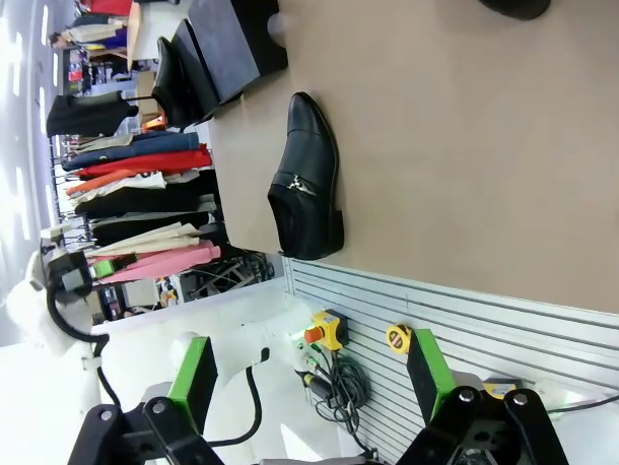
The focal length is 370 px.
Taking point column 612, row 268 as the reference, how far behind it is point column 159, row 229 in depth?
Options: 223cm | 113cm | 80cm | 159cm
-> 159cm
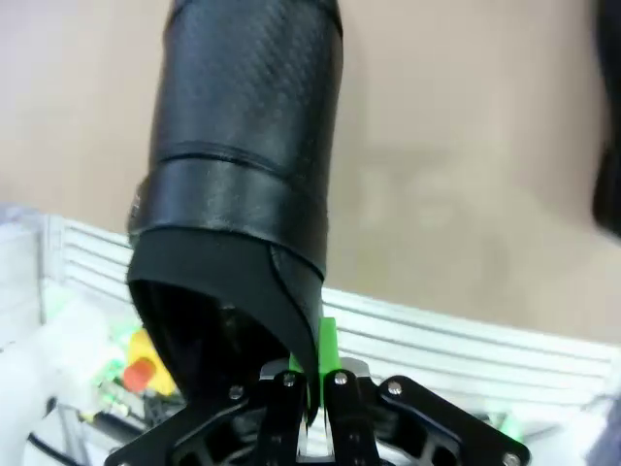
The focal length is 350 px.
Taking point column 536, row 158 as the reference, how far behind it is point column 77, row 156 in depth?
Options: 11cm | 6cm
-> 6cm
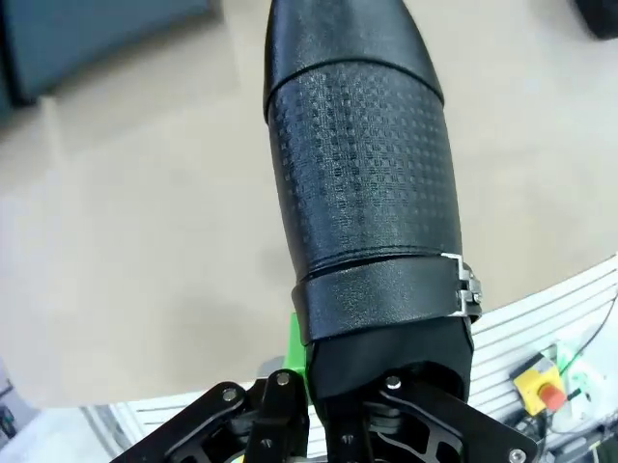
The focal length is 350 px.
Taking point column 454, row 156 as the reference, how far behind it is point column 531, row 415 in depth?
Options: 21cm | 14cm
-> 14cm
